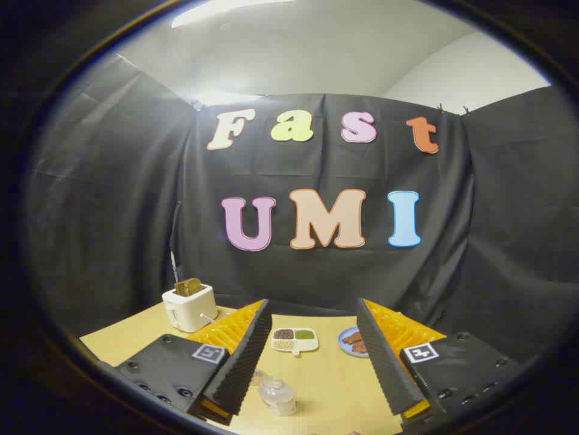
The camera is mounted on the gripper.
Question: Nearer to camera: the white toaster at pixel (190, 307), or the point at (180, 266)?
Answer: The white toaster at pixel (190, 307)

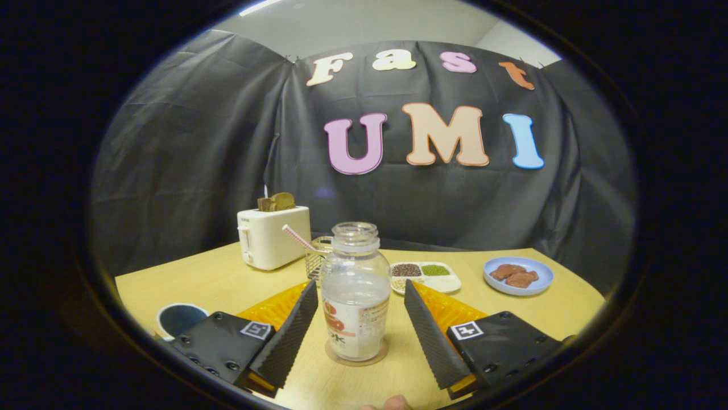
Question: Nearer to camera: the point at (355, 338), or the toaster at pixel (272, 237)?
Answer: The point at (355, 338)

